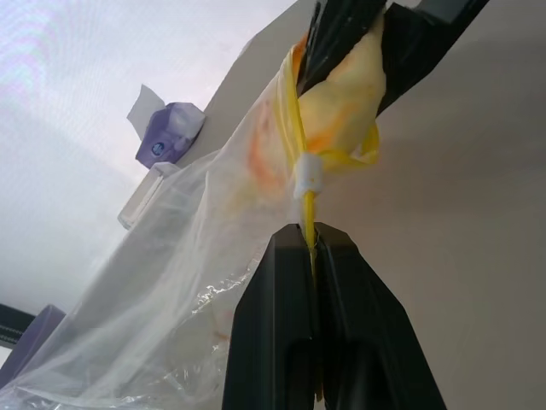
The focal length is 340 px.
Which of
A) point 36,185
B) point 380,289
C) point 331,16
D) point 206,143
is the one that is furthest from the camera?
point 36,185

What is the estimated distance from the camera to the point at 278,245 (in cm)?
7.8

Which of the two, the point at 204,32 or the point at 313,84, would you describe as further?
the point at 204,32

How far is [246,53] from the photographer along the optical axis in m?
0.68

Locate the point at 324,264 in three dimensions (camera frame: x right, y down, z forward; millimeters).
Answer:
(11, 13, 74)

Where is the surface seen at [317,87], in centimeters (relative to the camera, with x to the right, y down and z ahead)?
(1.6, -4.4, 12.1)

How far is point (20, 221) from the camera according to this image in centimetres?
71.9

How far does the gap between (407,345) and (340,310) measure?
13 mm

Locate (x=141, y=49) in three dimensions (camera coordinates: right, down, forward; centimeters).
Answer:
(-29.7, -35.5, 74.1)

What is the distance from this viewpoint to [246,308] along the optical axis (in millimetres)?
68

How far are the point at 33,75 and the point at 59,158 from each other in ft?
0.55

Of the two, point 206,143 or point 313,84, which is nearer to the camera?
point 313,84

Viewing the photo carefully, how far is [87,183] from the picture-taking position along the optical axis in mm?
759

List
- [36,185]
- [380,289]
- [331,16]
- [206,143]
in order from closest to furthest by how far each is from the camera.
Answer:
[380,289]
[331,16]
[206,143]
[36,185]

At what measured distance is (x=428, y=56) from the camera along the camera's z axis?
142mm

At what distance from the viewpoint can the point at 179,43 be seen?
78.6 cm

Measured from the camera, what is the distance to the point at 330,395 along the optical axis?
67 mm

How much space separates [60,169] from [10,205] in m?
0.13

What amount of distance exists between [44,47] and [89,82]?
0.10 meters

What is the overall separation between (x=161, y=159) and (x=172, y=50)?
0.35m

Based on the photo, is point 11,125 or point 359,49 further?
point 11,125

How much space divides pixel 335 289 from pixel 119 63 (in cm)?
81.5

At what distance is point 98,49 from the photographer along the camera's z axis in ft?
2.29
